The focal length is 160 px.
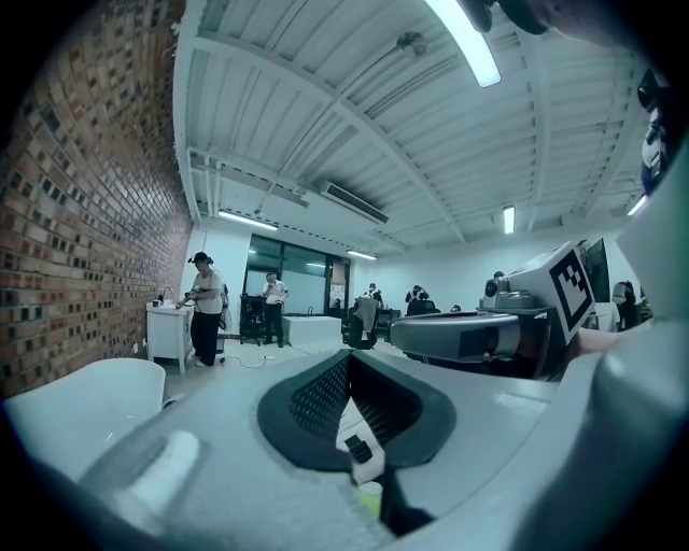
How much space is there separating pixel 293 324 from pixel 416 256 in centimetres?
355.3

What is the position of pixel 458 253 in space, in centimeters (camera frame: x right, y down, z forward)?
(274.1, -41.7, 354.2)

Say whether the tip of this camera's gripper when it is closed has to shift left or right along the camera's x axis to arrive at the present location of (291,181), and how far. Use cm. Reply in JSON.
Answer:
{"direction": "left", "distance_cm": 77.7}

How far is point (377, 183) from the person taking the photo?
2.283 meters

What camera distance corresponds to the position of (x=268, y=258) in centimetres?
397.9

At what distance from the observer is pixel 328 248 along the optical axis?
469.3 cm

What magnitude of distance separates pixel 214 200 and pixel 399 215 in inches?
135.63

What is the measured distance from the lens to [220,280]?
190.5 centimetres

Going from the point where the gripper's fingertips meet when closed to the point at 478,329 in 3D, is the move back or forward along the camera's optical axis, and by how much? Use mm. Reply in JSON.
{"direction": "back", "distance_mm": 24}

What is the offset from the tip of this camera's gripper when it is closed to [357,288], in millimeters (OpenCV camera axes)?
(352, 557, 5153)

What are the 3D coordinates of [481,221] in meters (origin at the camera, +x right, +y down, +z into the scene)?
(2.751, -1.006, 2.679)

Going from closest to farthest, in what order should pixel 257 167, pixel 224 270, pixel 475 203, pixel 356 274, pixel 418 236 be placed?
pixel 257 167, pixel 475 203, pixel 224 270, pixel 418 236, pixel 356 274

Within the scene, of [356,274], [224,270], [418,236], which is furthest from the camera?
[356,274]

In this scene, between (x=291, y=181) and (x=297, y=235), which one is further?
(x=297, y=235)

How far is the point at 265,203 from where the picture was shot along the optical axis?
2919 mm

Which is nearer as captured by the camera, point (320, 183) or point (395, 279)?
point (320, 183)

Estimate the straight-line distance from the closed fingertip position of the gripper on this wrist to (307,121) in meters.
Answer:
2.082

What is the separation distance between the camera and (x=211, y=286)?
5.849 ft

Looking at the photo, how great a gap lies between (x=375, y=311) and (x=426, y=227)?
7.403 feet

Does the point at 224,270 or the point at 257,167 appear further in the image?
the point at 224,270

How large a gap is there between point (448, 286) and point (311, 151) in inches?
154.37

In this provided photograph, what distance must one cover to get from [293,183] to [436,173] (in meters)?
1.986

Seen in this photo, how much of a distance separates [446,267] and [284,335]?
4.181 metres

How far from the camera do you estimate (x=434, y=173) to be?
6.179 feet

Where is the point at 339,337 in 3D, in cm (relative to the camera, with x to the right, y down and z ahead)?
(-18.7, 172.5, 397.7)

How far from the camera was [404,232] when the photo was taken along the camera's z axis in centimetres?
374.2

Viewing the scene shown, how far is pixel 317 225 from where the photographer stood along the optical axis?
3709 mm
